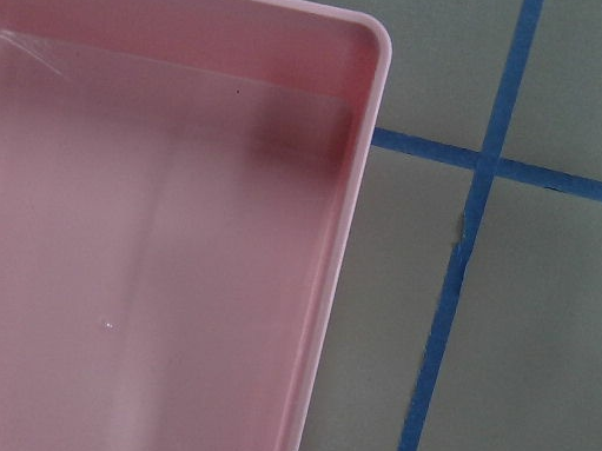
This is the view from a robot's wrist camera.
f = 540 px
<question>Please report the distance between the lens and the surface at 58,40.
A. 31 cm
B. 53 cm</question>
<answer>A. 31 cm</answer>
<question>How far does the camera sit from the surface at 584,6?
A. 57 cm
B. 29 cm</question>
<answer>B. 29 cm</answer>
<question>If I'm looking through this camera, how far away is the surface at 321,386?
A. 122 cm
B. 245 cm
C. 30 cm
D. 61 cm</question>
<answer>C. 30 cm</answer>
<question>At what distance from the camera does the surface at 178,293 appear?
A. 31 cm
B. 16 cm</question>
<answer>A. 31 cm</answer>
<question>distance the surface at 584,6 and the surface at 58,40
A. 17 cm
B. 29 cm</question>
<answer>B. 29 cm</answer>
<question>the surface at 292,226 further than 20 cm from cam
A. No
B. Yes</question>
<answer>B. Yes</answer>
<question>How much distance separates the camera from the surface at 40,52?
A. 19 cm
B. 51 cm
C. 84 cm
D. 31 cm</question>
<answer>D. 31 cm</answer>
<question>Could you check if the surface at 538,147 is closer to the camera than 20 cm?
A. Yes
B. No</question>
<answer>B. No</answer>
